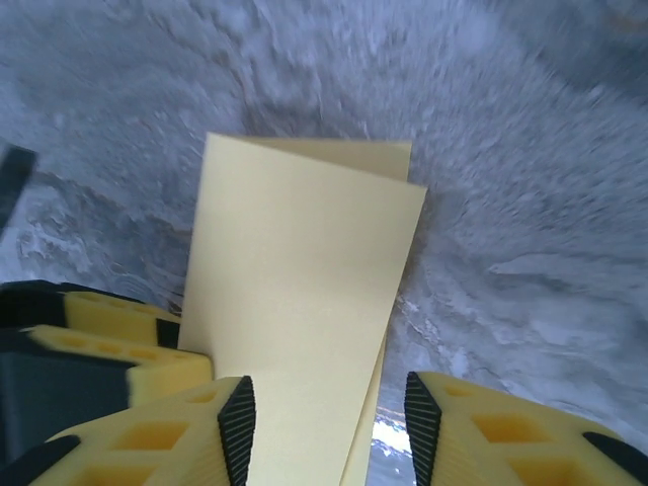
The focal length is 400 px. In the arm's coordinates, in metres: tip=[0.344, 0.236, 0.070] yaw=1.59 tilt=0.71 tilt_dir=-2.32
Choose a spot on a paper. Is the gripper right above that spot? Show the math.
Paper: at (300, 247)
Spot straight below the gripper: (410, 346)
Gap right in the picture: about -0.041 m
Gap up in the picture: about 0.036 m
Picture right, in the arm's axes = (cos(yaw), sin(yaw)) = (cos(1.59), sin(1.59)) = (-0.019, 1.000)
Picture up, in the arm's axes = (-sin(yaw), cos(yaw)) = (-1.000, -0.019)
Move = gap right * picture right + gap up * picture up = -0.041 * (-0.019, 1.000) + 0.036 * (-1.000, -0.019) = (-0.035, -0.042) m
Target = tip + move = (0.344, 0.236) + (-0.035, -0.042) = (0.309, 0.194) m
Length of the move = sqrt((-0.035)^2 + (-0.042)^2) = 0.055 m
Lined up (within 0.02 m)? 0.055 >= 0.02, so no
